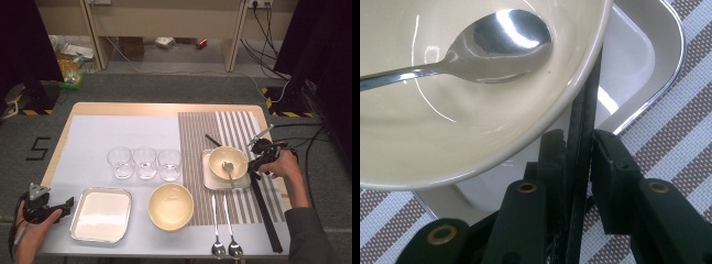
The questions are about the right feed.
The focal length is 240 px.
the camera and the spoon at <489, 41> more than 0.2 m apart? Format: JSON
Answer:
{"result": false}
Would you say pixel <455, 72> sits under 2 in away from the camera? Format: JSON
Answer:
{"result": false}
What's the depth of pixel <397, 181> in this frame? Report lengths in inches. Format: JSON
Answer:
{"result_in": 2.7}
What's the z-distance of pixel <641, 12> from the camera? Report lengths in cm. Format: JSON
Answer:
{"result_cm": 12.0}
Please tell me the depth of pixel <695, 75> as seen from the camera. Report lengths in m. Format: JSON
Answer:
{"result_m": 0.122}
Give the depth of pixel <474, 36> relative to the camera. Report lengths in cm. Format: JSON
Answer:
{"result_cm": 10.7}
